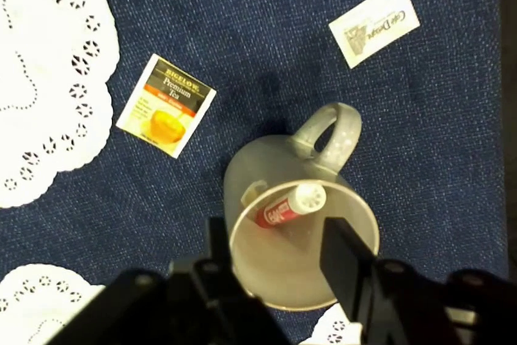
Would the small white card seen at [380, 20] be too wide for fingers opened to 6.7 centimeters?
nope
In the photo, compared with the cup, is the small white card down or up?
up
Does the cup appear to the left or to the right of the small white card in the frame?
left
